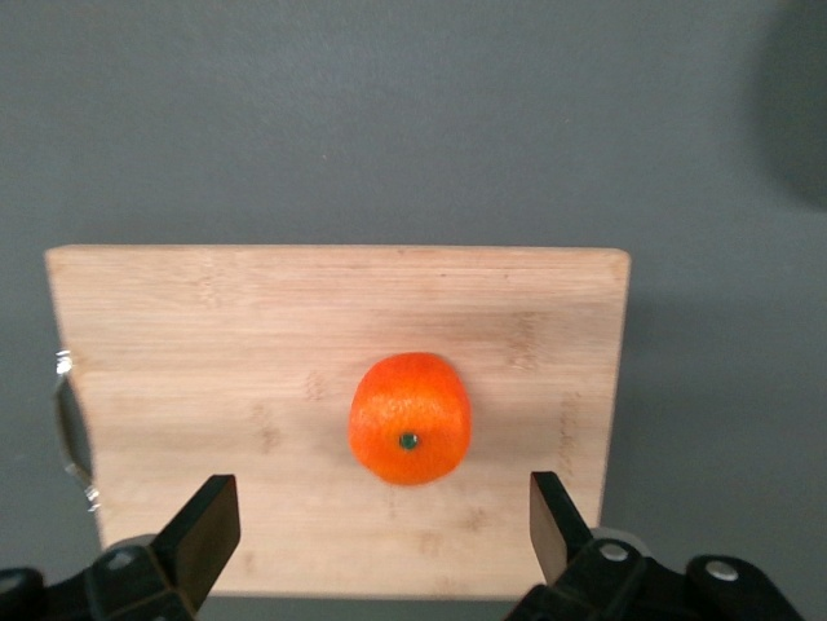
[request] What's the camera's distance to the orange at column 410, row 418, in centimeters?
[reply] 25 cm.
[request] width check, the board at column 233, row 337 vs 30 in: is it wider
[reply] No.
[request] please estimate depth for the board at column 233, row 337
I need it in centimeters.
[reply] 30 cm.
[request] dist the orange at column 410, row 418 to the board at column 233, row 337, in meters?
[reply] 0.12 m.
